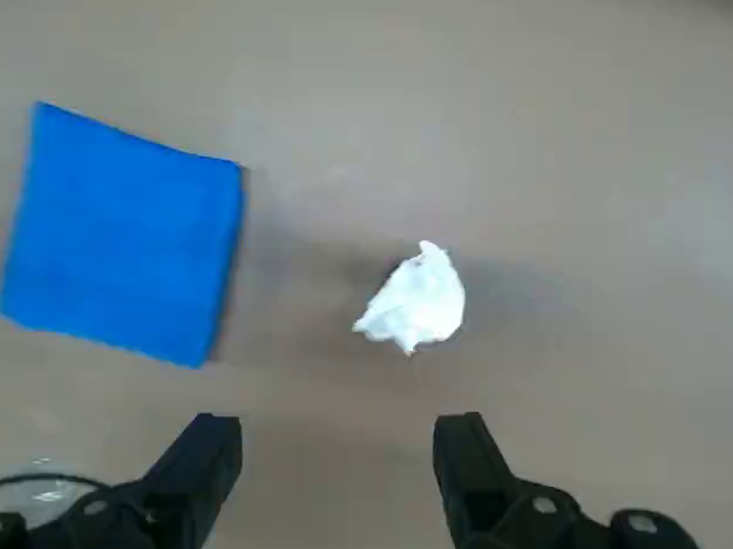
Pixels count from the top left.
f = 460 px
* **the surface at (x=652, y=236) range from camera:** 42 cm
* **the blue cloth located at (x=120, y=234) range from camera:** 38 cm
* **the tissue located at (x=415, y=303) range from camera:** 40 cm
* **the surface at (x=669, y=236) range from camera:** 42 cm
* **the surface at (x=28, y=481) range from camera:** 45 cm
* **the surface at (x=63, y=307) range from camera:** 39 cm
